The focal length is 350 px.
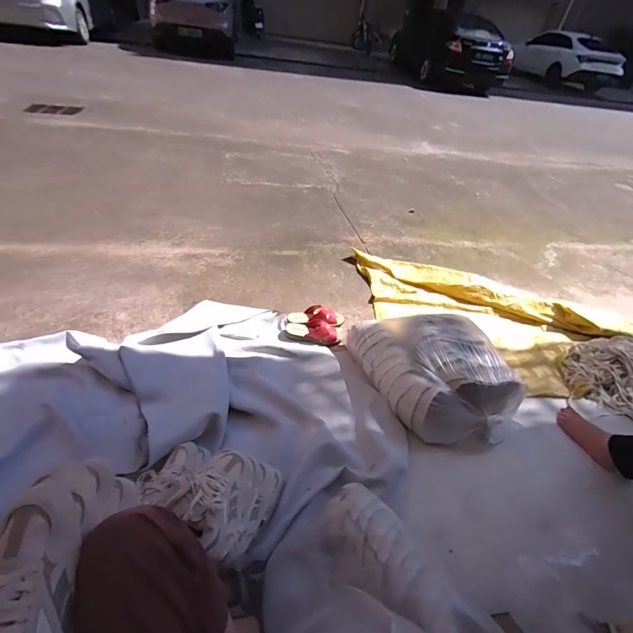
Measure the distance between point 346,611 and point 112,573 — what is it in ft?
1.164

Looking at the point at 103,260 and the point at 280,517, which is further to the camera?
the point at 103,260

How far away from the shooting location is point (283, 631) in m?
0.564

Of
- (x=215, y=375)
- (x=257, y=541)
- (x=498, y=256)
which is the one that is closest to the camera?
(x=257, y=541)

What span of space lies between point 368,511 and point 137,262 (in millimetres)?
1513

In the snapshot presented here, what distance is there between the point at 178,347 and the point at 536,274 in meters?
1.953

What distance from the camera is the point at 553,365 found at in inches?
53.01

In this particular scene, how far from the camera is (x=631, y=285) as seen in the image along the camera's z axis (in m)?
2.072

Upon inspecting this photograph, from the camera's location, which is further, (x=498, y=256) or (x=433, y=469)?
(x=498, y=256)

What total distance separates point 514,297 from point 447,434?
925 millimetres

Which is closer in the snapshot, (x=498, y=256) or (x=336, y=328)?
(x=336, y=328)

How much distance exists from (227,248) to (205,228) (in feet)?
1.023

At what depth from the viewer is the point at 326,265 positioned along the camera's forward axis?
1835mm

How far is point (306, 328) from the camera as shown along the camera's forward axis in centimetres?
135.9

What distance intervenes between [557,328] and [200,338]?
5.027 ft

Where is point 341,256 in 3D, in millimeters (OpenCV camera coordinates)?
(137, -338, 1948)

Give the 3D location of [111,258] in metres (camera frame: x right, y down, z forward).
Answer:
(-0.982, -0.276, 1.670)

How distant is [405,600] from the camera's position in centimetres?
60.8

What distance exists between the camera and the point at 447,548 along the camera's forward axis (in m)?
0.829

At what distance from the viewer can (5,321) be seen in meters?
1.371

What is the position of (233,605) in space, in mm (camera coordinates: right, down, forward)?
(-156, 545, 658)

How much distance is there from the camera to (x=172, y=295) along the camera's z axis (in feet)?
5.076

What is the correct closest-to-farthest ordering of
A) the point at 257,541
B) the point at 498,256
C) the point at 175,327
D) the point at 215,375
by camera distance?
the point at 257,541 → the point at 215,375 → the point at 175,327 → the point at 498,256
